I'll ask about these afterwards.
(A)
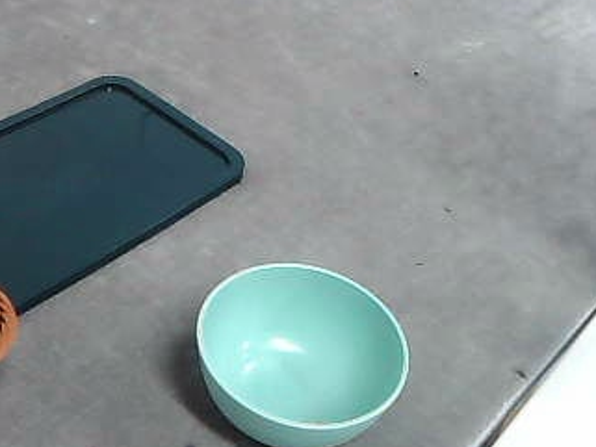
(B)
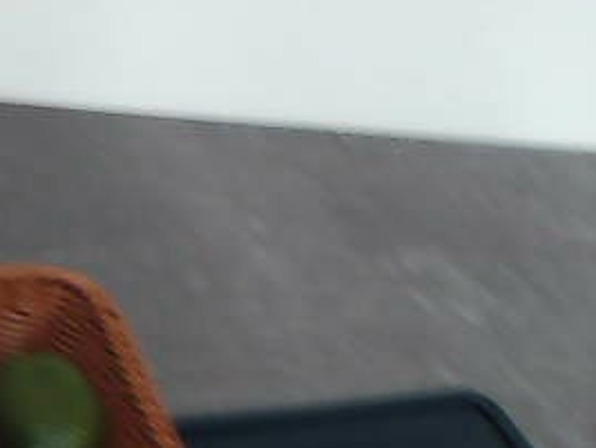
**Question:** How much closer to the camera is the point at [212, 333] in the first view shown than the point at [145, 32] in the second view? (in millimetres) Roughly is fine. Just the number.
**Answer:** 355

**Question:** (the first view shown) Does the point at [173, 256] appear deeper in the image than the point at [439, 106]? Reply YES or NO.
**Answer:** NO

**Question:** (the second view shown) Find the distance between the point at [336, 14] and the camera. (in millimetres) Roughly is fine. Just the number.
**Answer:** 894

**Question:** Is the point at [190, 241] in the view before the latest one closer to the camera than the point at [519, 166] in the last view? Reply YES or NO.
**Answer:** YES

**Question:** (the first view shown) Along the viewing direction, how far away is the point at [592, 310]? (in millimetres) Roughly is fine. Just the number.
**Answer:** 620

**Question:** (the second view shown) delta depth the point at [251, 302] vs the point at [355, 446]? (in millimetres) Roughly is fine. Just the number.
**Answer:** 94

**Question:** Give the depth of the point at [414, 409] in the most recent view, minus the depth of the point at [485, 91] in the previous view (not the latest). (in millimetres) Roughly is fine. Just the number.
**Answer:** -169

